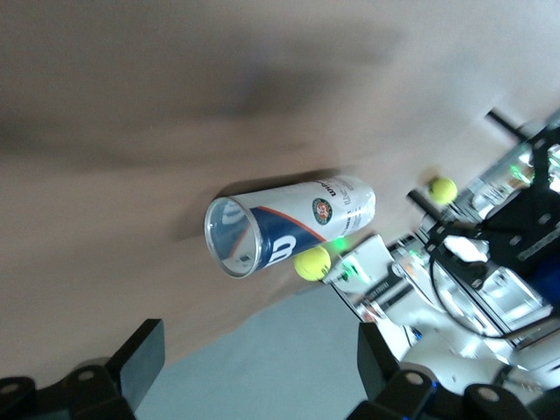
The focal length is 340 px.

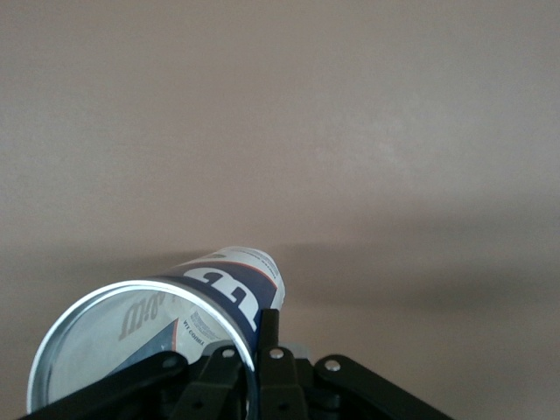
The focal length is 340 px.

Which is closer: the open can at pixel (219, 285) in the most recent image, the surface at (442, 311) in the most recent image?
the open can at pixel (219, 285) in the most recent image
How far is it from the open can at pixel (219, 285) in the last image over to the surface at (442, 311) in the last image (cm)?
38.6 centimetres
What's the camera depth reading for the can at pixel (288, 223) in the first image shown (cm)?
31.2 centimetres
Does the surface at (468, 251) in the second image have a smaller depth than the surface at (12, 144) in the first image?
nope
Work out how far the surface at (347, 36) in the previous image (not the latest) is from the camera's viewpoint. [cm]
24.5 centimetres
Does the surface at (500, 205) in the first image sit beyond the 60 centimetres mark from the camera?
nope
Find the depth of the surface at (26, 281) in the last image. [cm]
37.7 centimetres
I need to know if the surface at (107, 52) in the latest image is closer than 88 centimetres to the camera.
yep
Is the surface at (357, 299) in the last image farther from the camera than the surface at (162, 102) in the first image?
yep
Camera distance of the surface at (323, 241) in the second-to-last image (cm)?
36.4 centimetres
